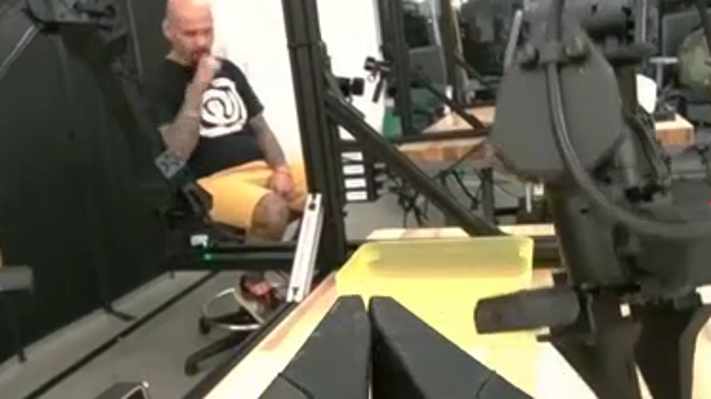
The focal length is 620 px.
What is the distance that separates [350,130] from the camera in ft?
2.688

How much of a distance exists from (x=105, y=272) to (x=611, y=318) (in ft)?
11.212

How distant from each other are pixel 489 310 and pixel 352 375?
297 millimetres

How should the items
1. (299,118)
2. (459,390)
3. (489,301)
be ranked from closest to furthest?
(459,390), (489,301), (299,118)

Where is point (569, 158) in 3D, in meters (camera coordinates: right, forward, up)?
(0.104, 0.308, 0.020)

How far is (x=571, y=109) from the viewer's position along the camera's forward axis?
0.317 metres

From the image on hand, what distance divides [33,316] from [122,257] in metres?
0.598

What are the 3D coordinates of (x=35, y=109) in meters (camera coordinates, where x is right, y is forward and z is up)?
(-1.615, 3.031, 0.455)

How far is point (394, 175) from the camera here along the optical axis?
822 millimetres

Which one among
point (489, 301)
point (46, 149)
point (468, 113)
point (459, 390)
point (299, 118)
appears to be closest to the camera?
point (459, 390)

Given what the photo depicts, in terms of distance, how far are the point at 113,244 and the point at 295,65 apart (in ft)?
9.707

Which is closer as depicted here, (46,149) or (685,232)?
(685,232)

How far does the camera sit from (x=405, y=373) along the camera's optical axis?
0.079m

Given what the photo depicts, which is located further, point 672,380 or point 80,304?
point 80,304

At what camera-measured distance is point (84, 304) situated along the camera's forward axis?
3.274 meters

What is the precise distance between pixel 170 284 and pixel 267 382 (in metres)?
3.311

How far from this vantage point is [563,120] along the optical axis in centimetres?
31.4

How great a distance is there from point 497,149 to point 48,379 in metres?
2.959

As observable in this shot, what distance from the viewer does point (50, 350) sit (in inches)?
120.28

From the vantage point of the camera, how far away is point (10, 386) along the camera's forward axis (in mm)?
2717

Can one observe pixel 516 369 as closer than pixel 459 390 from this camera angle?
No

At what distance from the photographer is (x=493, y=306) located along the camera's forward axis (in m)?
0.357

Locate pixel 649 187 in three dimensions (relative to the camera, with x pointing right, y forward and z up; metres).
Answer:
(0.166, 0.361, 0.007)
